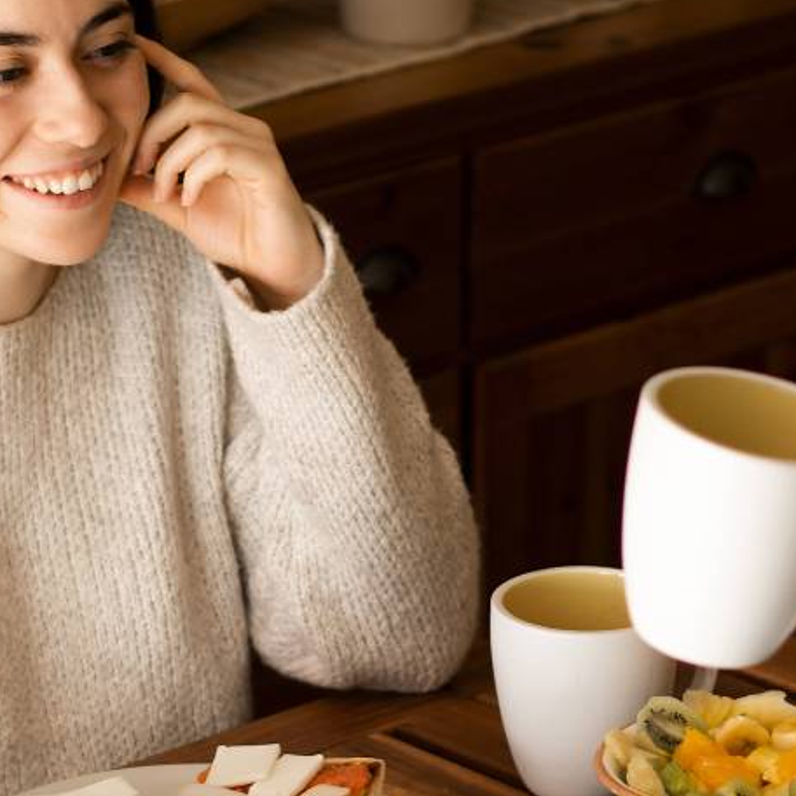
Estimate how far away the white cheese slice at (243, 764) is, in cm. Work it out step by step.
Edges: (208, 767), (275, 765)
Physical span ~ 3.4 cm
Apparent span = sqrt((275 - 208)**2 + (767 - 765)**2) = 67 px
Focal length ~ 4320 px
Distance from the camera = focal length * physical span / apparent span = 4320 * 3.4 / 67 = 219.2 cm
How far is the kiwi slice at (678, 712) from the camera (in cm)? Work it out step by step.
Edges: (637, 720), (705, 712)
Physical span ~ 3.4 cm
Apparent span = sqrt((705 - 637)**2 + (720 - 712)**2) = 68 px
Distance from the camera = focal length * physical span / apparent span = 4320 * 3.4 / 68 = 216.0 cm
